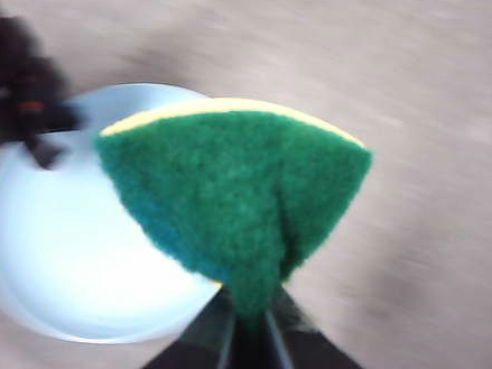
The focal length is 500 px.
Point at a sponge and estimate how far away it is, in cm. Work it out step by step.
Location: (237, 186)
Edges: (155, 109), (318, 245)
Size in the image = sqrt((318 - 155)^2 + (245 - 109)^2) = 212 px
True size: about 4.8 cm
Depth = focal length * true size / size in the image = 500 * 4.8 / 212 = 11.3 cm
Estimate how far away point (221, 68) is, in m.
0.451
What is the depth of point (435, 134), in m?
0.422
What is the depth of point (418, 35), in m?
0.475
